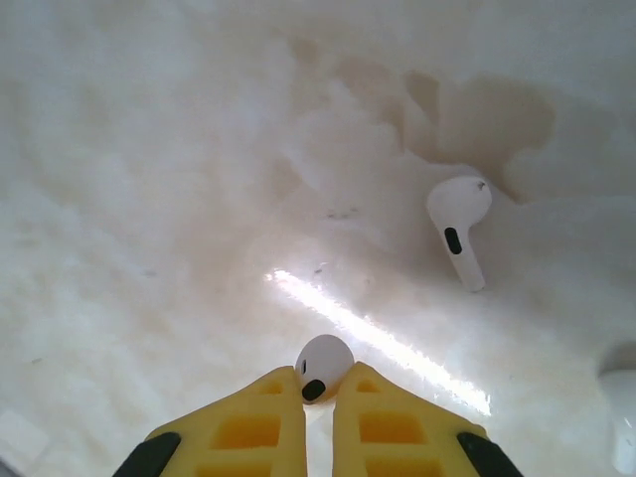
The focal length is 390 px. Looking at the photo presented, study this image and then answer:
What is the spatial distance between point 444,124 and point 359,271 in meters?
0.051

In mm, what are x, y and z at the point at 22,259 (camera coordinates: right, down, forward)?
(-138, 8, 181)

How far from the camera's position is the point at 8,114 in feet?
0.528

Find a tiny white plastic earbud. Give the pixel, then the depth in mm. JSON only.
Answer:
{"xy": [325, 361], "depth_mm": 88}

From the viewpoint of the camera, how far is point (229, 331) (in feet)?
0.491

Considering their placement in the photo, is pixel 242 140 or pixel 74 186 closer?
pixel 242 140

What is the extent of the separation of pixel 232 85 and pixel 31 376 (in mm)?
187

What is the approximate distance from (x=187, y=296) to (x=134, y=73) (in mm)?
83

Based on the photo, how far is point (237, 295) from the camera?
14.4 centimetres

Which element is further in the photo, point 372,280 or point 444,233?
point 372,280

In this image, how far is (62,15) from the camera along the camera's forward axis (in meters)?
0.140

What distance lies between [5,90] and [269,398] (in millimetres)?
172

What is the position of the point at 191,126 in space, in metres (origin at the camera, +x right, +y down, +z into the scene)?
(-0.044, -0.040, 0.134)

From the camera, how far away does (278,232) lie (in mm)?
132

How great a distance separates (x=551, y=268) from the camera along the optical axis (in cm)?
10.7

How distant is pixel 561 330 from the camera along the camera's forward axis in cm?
11.0

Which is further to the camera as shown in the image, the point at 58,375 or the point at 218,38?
the point at 58,375

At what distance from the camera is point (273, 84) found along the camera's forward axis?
12.0 centimetres
